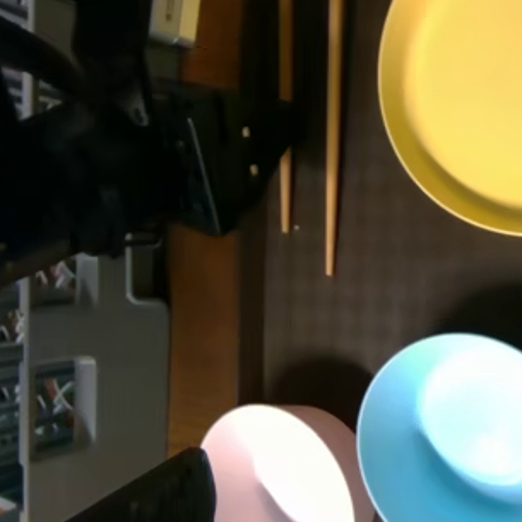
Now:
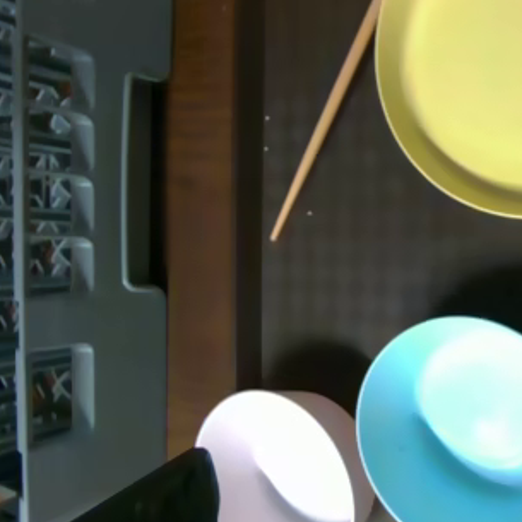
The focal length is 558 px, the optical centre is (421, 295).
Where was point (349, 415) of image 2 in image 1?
[351, 430]
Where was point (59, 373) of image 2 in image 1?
[60, 384]
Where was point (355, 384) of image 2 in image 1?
[356, 399]
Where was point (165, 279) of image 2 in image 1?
[168, 293]
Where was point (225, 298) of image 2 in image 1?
[227, 312]
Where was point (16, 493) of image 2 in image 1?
[16, 505]
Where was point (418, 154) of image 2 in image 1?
[421, 173]
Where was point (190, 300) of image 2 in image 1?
[193, 313]
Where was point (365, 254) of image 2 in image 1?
[367, 270]
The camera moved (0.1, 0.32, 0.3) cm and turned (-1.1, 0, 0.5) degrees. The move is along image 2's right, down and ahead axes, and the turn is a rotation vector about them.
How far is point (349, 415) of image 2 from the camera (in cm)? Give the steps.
Same point in image 1: (351, 430)
Lens distortion: small
Corrected for the turn = (351, 430) rotated by (1.1, 0, -0.5) degrees = (352, 419)
Disparity in y = 419 - 415 = 4 px, too small to triangulate
Depth by eye ≈ 35.1 cm
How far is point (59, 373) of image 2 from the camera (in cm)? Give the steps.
Same point in image 1: (60, 384)
Lens distortion: small
Corrected for the turn = (60, 384) rotated by (1.1, 0, -0.5) degrees = (62, 376)
Disparity in x = 62 - 59 = 3 px, too small to triangulate
Depth by eye ≈ 35.3 cm
